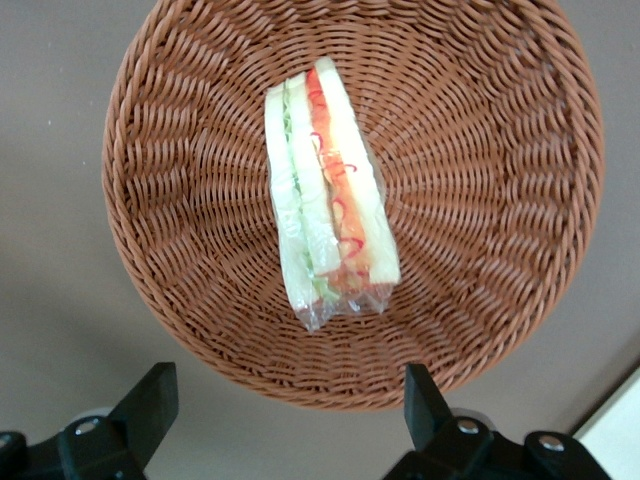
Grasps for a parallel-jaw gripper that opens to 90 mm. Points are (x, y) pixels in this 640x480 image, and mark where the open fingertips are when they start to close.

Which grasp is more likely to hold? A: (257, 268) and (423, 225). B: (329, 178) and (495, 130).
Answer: A

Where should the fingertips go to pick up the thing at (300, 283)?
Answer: [[256, 258], [414, 203]]

